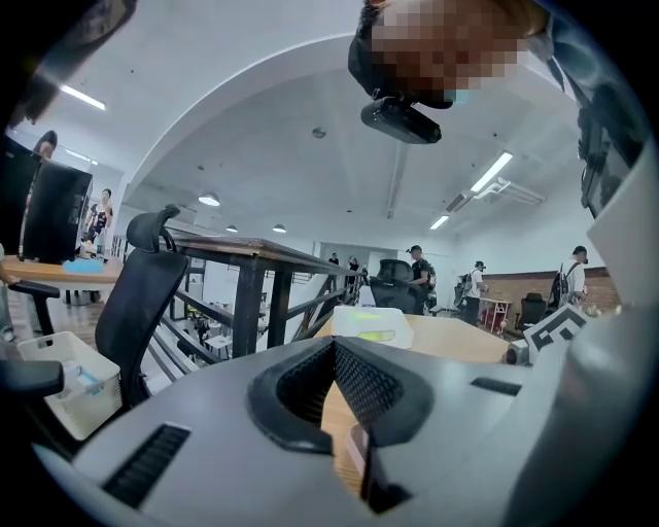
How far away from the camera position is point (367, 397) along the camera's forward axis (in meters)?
0.069

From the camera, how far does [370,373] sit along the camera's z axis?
0.069 metres

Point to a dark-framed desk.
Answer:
[247, 253]

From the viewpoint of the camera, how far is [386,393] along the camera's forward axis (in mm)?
58
